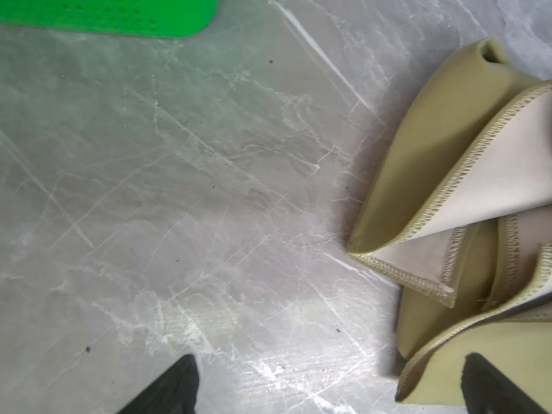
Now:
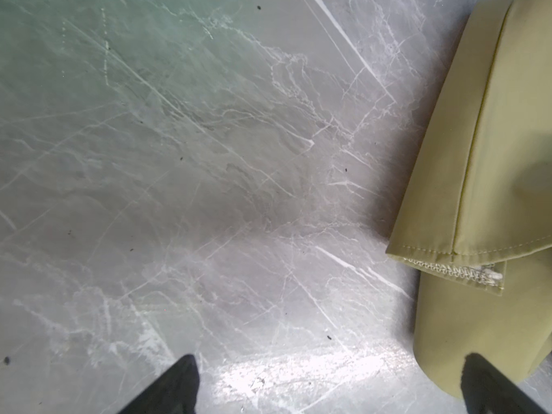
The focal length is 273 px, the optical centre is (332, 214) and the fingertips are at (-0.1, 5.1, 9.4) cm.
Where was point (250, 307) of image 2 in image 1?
[271, 305]
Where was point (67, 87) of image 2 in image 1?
[128, 137]
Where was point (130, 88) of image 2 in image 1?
[174, 134]
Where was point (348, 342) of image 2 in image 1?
[355, 335]
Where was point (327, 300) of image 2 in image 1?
[335, 299]
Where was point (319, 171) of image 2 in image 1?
[324, 190]
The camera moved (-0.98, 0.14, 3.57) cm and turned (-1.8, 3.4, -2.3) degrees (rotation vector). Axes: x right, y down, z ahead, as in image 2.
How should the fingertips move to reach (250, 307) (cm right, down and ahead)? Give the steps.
Same point in image 1: (271, 305)
Lens distortion: small, but non-square pixels can throw off triangulation
Estimated depth ≈ 17.6 cm
Right of the camera ≈ -5.3 cm
Down from the camera ≈ 5.6 cm
Offset = (right, down, depth) - fingertips = (-5.3, 5.6, 17.6) - (-0.1, 5.1, 9.4) = (-5.2, 0.5, 8.2) cm
Is that point where the fingertips would close? no
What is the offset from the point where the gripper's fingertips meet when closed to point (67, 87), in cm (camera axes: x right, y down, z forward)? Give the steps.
Same point in image 1: (128, 137)
Lens distortion: small
Corrected for the turn = (128, 137) rotated by (1.8, -3.4, 2.3) degrees = (103, 115)
Disparity in x = 103 - 67 = 36 px
Pixels from centre = 103 - 332 = -229 px
Depth = (focal length · move right - pixels from centre · move ahead) / disparity = (273 · (-0.98) - (-229) · 3.57) / 36 = (-267.54 - (-817.53)) / 36 = 549.99 / 36 = 15.3 cm
Right of the camera ≈ -14.9 cm
Down from the camera ≈ -6.7 cm
Offset = (right, down, depth) - fingertips = (-14.9, -6.7, 15.3) - (-0.1, 5.1, 9.4) = (-14.8, -11.8, 5.9) cm
Is that point where the fingertips would close? no
